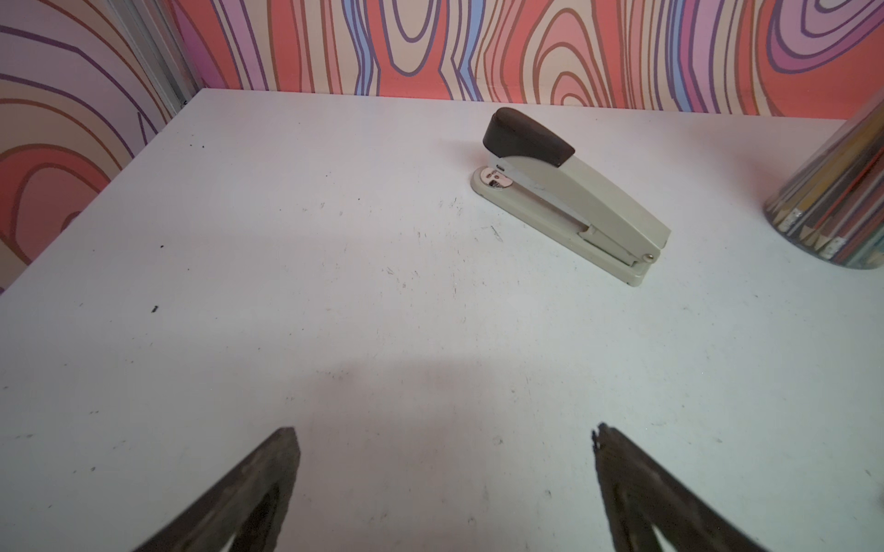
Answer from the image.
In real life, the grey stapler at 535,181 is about 13.8cm long.
